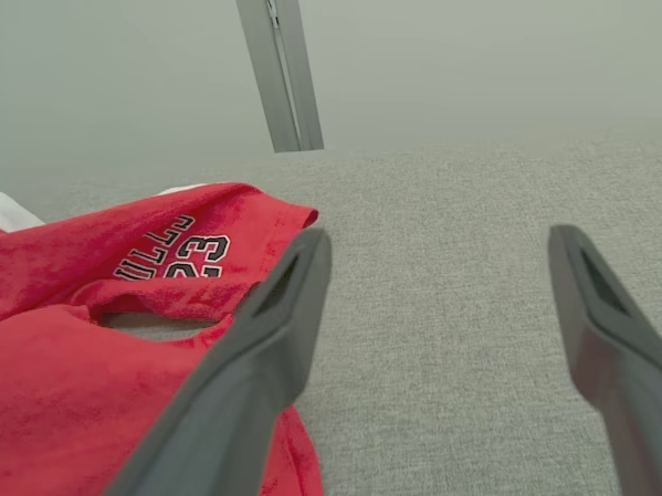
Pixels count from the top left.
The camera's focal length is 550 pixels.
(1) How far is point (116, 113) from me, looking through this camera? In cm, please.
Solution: 81.9 centimetres
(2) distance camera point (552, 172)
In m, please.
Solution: 0.385 metres
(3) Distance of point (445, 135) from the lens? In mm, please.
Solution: 773 millimetres
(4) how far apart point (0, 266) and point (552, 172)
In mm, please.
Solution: 340 millimetres
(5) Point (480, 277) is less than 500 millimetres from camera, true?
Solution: yes
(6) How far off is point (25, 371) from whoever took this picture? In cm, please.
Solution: 23.5 centimetres
